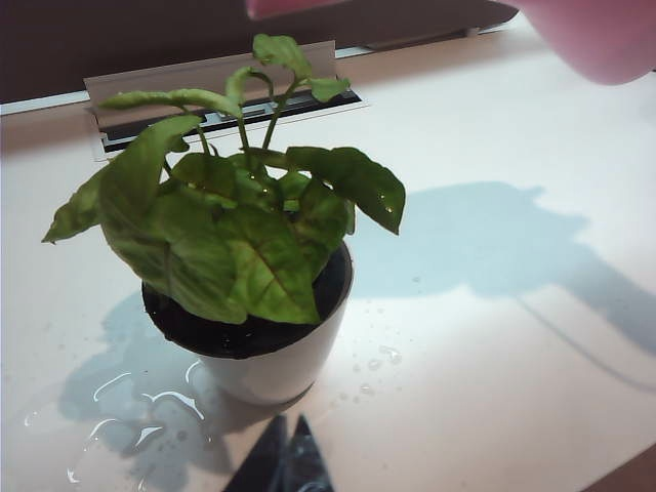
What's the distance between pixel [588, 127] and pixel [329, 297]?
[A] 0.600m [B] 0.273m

[A] 0.600m

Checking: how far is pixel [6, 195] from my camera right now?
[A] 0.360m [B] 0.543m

[B] 0.543m

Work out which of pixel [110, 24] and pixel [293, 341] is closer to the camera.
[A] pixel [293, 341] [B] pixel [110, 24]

[A] pixel [293, 341]

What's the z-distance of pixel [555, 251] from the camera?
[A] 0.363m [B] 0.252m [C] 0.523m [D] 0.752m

[C] 0.523m

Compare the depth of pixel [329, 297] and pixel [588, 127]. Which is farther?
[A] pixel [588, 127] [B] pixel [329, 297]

[A] pixel [588, 127]

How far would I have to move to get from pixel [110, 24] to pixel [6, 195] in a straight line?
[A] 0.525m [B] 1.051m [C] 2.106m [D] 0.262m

[D] 0.262m

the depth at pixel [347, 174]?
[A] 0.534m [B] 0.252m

[B] 0.252m

